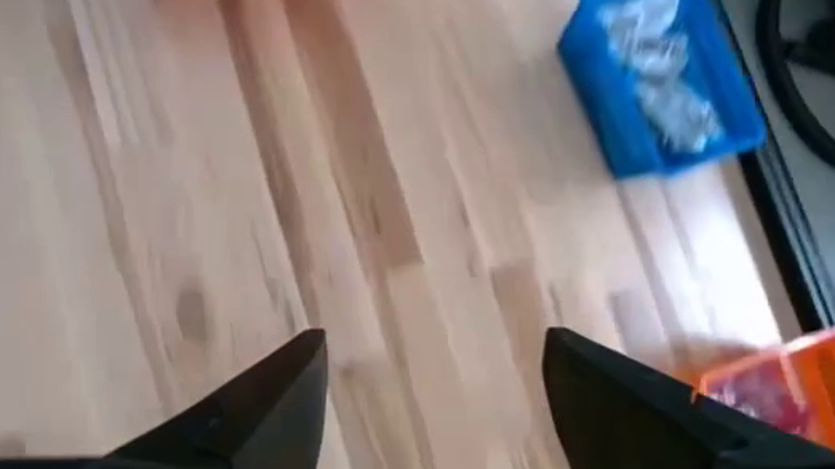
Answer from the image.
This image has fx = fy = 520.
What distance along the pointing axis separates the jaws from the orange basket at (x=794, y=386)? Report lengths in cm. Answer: The approach depth from the fingertips to the orange basket at (x=794, y=386) is about 26.0 centimeters.
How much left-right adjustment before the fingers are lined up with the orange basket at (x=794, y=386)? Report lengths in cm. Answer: Laterally, the orange basket at (x=794, y=386) lies away from the gripper tips by 31.4 centimeters to the right.
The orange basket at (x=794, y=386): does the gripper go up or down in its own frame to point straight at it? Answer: In the end effector's frame, the vertical direction toward the orange basket at (x=794, y=386) is down.
